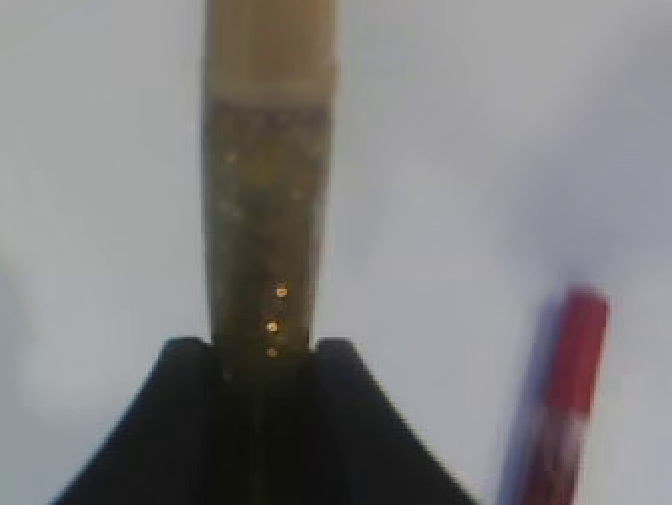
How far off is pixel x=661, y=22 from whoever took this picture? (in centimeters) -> Approx. 31.9 cm.
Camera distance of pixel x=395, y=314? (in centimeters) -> Approx. 28.5 cm.
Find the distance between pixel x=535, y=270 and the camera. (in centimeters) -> Approx. 29.5 cm.
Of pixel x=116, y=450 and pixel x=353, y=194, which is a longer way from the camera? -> Pixel x=353, y=194.
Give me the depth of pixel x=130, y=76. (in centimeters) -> Approx. 28.5 cm.
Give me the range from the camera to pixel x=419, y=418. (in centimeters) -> Approx. 28.0 cm.
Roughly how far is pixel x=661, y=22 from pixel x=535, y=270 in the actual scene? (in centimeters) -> Approx. 9.3 cm.
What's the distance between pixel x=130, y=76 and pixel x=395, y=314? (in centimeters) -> Approx. 10.4 cm.
